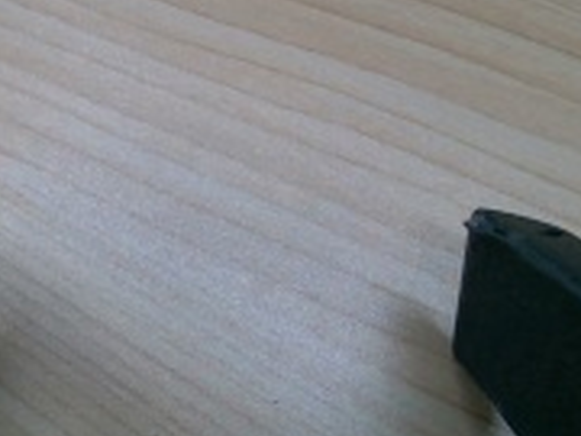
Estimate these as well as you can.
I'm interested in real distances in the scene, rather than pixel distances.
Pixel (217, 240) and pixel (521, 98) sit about 6.4 cm from each other.
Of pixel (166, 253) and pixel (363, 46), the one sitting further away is pixel (363, 46).
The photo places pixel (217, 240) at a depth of 11.3 cm.
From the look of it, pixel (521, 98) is 13.9 cm from the camera.
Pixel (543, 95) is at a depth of 14.0 cm.
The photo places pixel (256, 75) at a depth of 13.2 cm.
